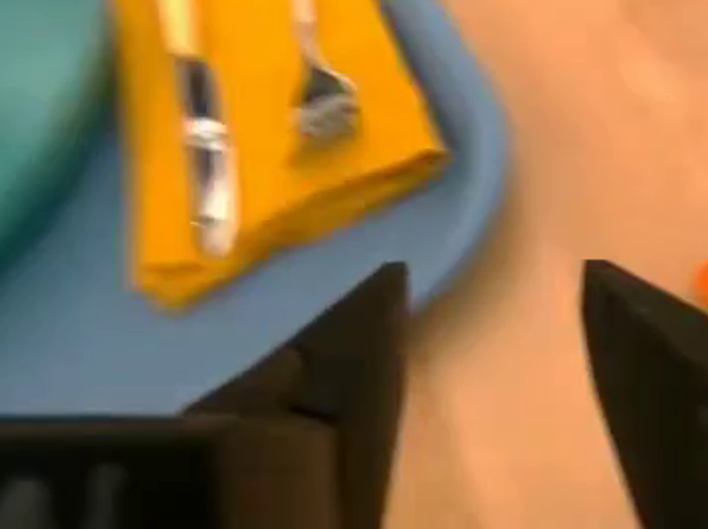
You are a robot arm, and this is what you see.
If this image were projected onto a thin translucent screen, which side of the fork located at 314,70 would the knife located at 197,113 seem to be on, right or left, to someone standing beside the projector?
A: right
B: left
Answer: B
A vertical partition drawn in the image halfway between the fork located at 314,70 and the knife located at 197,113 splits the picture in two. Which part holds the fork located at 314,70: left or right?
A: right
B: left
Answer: A
